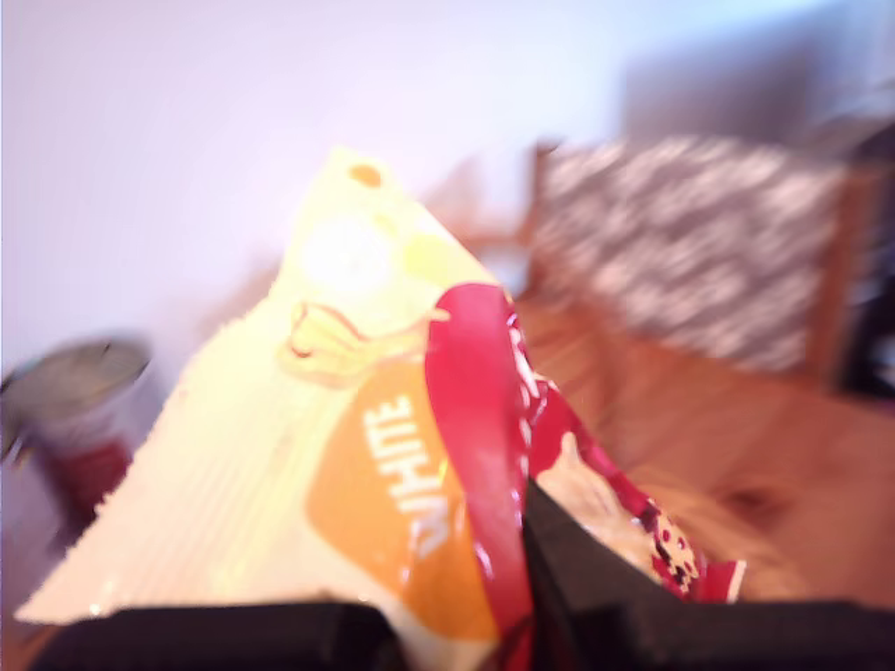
I'm curious how wide the patterned cushion at (699, 236) is. Answer in m. Digits only.
Answer: 0.18
Roughly how long would you say the patterned cushion at (699, 236) is, in m? Digits only.
Answer: 0.27
